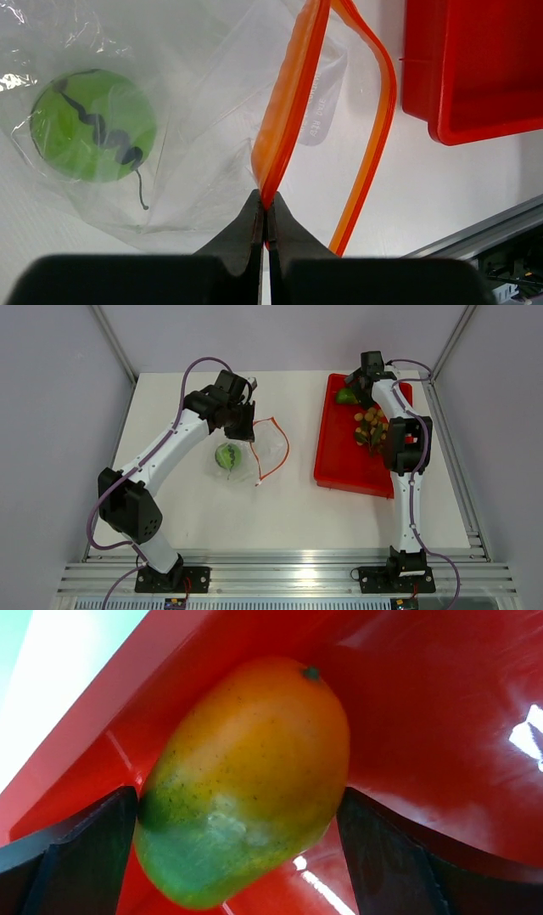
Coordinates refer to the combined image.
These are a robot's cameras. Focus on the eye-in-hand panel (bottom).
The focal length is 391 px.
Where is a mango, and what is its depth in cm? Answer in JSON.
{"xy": [246, 772], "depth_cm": 11.6}
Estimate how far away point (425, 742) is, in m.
0.141
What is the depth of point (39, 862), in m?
0.080
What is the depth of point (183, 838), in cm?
12.8
